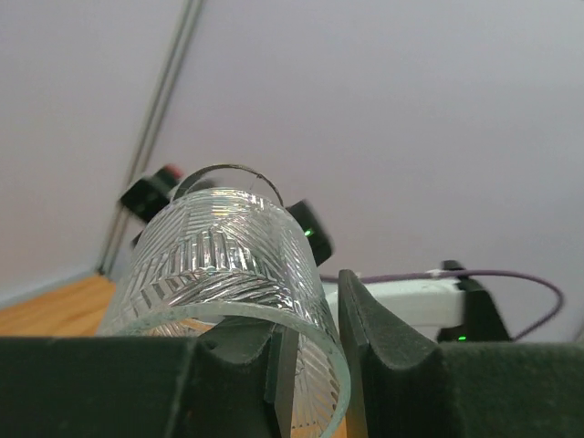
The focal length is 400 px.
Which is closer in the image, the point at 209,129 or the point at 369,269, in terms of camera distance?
the point at 369,269

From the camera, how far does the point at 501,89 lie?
28.20 inches

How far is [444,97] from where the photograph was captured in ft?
2.454

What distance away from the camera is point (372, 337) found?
0.077 m

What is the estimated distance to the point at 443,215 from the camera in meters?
0.781

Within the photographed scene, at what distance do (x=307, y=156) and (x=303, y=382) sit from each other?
2.461ft

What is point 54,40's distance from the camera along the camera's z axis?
63.9cm

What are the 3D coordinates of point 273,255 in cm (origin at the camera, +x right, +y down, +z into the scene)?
(-0.5, 1.1, 11.5)

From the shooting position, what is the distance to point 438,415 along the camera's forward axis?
1.19 inches

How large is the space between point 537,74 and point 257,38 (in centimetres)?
55.9

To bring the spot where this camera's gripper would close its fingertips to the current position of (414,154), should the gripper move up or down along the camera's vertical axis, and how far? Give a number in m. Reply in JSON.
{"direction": "up", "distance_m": 0.150}

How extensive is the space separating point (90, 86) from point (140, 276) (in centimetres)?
75.5

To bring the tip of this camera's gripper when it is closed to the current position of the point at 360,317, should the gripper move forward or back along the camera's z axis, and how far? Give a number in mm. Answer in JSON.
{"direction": "back", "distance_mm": 59}

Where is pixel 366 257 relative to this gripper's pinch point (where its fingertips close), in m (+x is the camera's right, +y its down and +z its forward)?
(0.151, 0.064, 0.693)

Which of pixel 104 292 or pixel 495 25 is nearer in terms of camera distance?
pixel 495 25

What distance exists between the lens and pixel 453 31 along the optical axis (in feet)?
2.388

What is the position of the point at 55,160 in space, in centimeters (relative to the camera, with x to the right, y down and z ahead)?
(-42.8, -10.7, 74.2)

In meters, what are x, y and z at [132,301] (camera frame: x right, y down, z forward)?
(-0.040, 0.021, 0.103)

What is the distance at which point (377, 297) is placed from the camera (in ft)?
1.461

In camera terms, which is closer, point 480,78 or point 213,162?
point 480,78

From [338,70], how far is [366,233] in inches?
13.42

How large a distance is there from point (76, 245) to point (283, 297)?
3.040ft

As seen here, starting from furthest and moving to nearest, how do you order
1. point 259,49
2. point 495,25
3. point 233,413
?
point 259,49, point 495,25, point 233,413

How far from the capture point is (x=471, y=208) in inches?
30.00

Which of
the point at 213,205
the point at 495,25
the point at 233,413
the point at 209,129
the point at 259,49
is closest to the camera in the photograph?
the point at 233,413

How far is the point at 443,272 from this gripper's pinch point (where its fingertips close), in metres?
0.363
